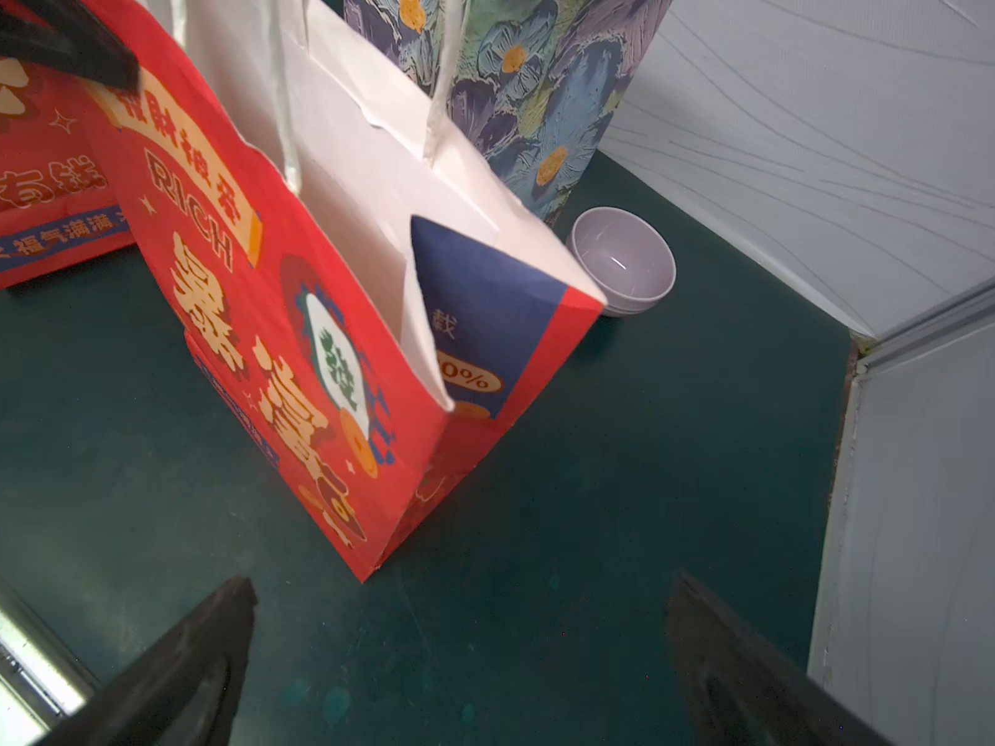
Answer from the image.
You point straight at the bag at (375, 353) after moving 2.4cm left and 3.6cm up.
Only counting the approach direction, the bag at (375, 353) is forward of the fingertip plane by 4.7cm.
